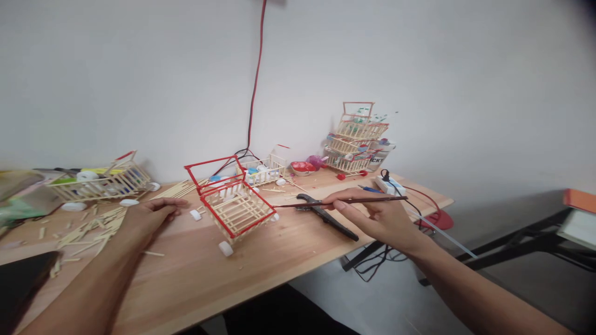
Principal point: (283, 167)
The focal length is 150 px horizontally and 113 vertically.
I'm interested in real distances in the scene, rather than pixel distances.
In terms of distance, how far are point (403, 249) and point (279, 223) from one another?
23.6cm

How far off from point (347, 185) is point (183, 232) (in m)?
0.501

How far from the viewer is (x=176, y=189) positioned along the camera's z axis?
421mm

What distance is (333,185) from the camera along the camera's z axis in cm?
52.8

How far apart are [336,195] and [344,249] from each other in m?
0.207

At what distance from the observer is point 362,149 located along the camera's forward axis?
46.0 cm

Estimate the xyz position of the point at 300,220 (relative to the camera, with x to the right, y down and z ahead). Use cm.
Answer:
(4.3, 17.2, 36.4)

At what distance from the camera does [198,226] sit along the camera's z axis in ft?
1.072

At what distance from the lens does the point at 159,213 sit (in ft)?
0.907

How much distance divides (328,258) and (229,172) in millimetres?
395

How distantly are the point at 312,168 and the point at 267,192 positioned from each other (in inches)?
8.96

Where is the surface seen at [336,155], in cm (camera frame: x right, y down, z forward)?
(21.2, -6.4, 58.6)

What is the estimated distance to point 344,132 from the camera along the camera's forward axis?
517 millimetres

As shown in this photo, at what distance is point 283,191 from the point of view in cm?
46.2

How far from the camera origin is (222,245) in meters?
0.266

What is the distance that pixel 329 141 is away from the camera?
0.581m

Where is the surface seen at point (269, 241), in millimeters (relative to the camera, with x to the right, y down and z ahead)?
(-28, 200, 302)
